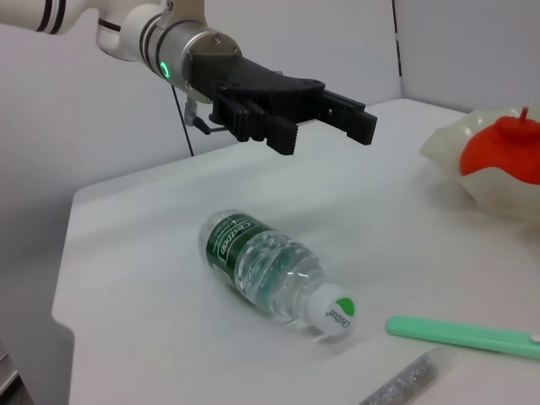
Q1. When you look at this picture and think about how far things are from the camera, which would you say is nearer, the spot at pixel column 314, row 46 or the spot at pixel column 117, row 235?
[1] the spot at pixel column 314, row 46
[2] the spot at pixel column 117, row 235
A1. [2]

Q2. When you look at this picture and think about how far things are from the camera, which would you say is nearer, the spot at pixel column 31, row 88 or the spot at pixel column 219, row 136?
[1] the spot at pixel column 31, row 88
[2] the spot at pixel column 219, row 136
A2. [1]

Q3. When you look at this picture and think about how far things are from the camera, which would you say is nearer, the spot at pixel column 163, row 284 or the spot at pixel column 202, row 364?
[1] the spot at pixel column 202, row 364
[2] the spot at pixel column 163, row 284
A3. [1]

Q4. Can you tell how far the spot at pixel column 416, row 304 is from the camera?
[1] 15.1 inches
[2] 7.3 inches
A4. [1]

Q5. The spot at pixel column 117, row 235 from the spot at pixel column 314, row 46, distance?
[1] 78.8 inches
[2] 19.0 inches
[3] 38.7 inches
[4] 9.3 inches
A5. [2]

Q6. How far apart are the spot at pixel column 202, row 364 and the spot at pixel column 163, row 284 in real space, point to point?
[1] 5.4 inches
[2] 9.2 inches
A6. [1]

